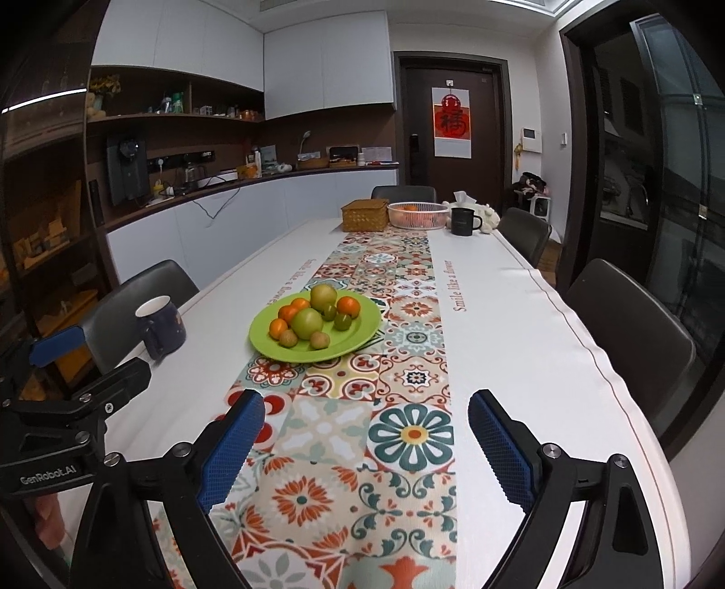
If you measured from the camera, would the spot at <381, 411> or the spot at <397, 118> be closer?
spot at <381, 411>
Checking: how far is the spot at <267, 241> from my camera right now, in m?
1.829
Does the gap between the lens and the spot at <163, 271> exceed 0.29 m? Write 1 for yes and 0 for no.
1
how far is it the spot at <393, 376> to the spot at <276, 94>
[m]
2.306
